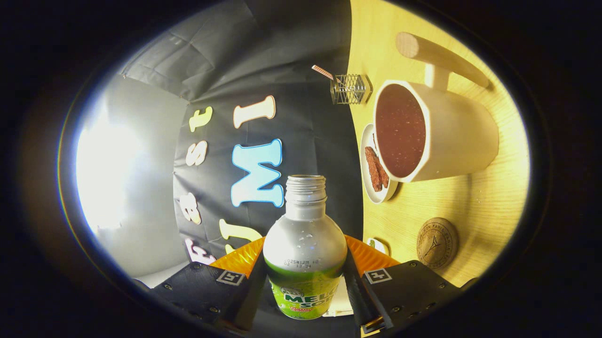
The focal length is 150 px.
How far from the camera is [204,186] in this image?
0.75 meters

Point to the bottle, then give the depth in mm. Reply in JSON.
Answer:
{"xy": [304, 243], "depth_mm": 88}

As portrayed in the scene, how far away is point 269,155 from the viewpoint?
0.67m

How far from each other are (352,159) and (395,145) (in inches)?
19.94

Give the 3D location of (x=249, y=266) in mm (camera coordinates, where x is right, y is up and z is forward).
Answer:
(-38, -70, 81)

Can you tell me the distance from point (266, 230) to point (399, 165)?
2.160 feet

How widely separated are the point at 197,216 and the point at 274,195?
587 millimetres

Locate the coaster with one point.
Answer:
(437, 242)

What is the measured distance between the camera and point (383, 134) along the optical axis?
10.9 cm

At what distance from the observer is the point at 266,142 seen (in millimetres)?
691

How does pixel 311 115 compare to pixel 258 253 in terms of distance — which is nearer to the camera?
pixel 258 253

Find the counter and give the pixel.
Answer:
(475, 211)

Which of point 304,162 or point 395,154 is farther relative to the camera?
point 304,162

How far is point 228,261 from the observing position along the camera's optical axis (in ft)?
0.27

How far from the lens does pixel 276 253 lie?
0.09 meters

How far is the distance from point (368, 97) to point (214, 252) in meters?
1.12

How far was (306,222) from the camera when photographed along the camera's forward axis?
0.10 meters

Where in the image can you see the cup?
[463, 136]

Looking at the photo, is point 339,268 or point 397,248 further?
point 397,248

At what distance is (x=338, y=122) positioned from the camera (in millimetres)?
626

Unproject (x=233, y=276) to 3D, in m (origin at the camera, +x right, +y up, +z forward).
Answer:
(-0.040, -0.065, 0.061)
